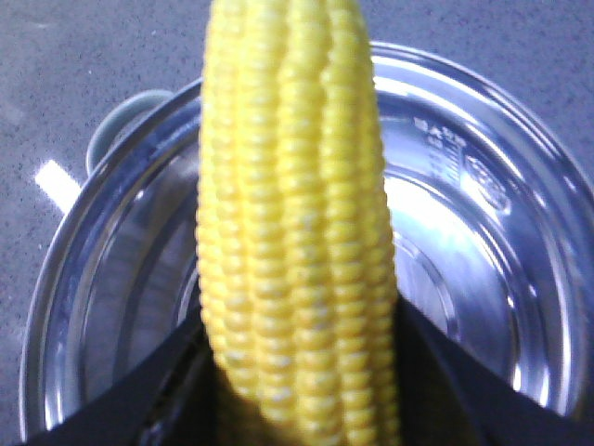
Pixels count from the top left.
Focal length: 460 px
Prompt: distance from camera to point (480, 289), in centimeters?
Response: 22.4 cm

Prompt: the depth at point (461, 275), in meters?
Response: 0.234 m

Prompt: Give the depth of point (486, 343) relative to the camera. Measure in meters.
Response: 0.216 m

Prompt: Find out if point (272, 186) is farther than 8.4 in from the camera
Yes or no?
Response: no

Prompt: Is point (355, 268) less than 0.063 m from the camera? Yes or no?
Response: no

